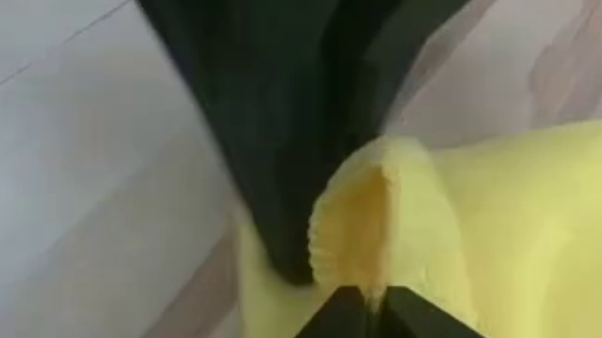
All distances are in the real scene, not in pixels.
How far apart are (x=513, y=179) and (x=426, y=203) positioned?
43 millimetres

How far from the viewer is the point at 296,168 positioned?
122 mm

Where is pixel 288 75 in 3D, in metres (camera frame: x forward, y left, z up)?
(0.113, 0.002, 0.017)

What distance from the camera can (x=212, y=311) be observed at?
13.9cm

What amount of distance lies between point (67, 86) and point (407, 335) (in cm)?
12.8

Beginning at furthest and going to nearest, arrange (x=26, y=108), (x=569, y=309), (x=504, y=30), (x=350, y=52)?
1. (x=504, y=30)
2. (x=26, y=108)
3. (x=569, y=309)
4. (x=350, y=52)

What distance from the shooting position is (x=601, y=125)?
0.575ft

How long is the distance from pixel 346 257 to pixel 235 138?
34 mm

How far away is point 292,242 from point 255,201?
12mm

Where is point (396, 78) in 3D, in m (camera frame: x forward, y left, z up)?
(0.125, -0.020, 0.018)

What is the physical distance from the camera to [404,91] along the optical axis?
0.609 feet

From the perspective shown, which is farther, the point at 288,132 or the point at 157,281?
the point at 157,281

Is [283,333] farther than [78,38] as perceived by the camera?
No

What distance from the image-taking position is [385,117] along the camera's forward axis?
127 mm

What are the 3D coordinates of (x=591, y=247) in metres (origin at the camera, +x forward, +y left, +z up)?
(0.148, -0.073, -0.020)

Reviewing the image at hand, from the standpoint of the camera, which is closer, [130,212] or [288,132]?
[288,132]

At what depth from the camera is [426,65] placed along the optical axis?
7.62 inches

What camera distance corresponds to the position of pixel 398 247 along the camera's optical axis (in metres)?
0.116

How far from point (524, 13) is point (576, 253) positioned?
102 mm

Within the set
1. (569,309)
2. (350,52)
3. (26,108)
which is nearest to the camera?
(350,52)

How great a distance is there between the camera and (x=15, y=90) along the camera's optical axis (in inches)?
6.64

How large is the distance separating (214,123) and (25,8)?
3.96 inches

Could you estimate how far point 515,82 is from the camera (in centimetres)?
19.4
